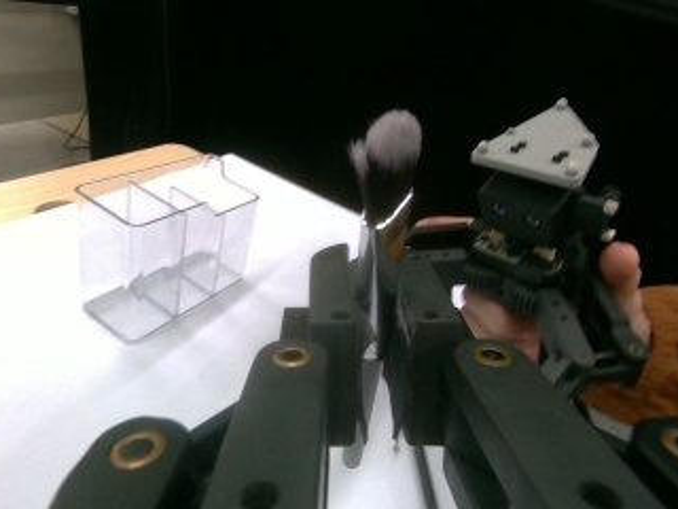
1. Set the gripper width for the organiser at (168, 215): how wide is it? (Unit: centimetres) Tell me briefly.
I'd put it at 13.2 centimetres.
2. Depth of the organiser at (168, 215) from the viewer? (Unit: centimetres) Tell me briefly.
29.7 centimetres.
